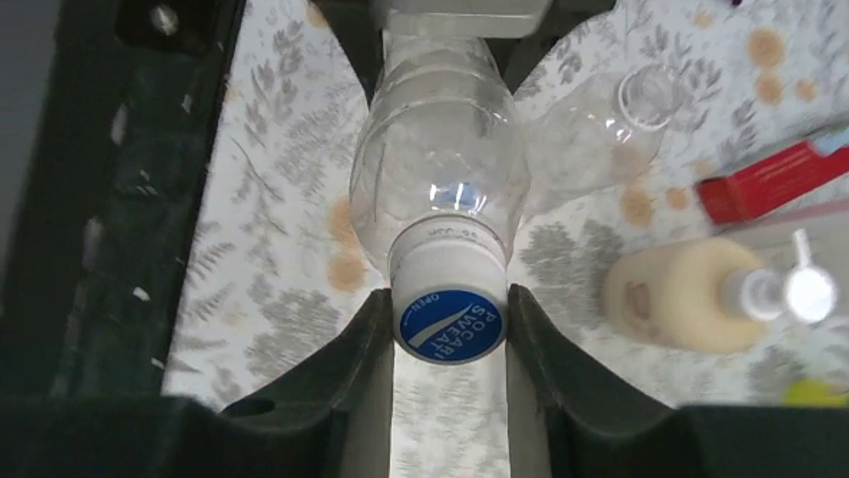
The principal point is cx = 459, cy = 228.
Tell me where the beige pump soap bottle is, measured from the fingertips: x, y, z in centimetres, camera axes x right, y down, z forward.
(15.4, 2.2, 19.7)
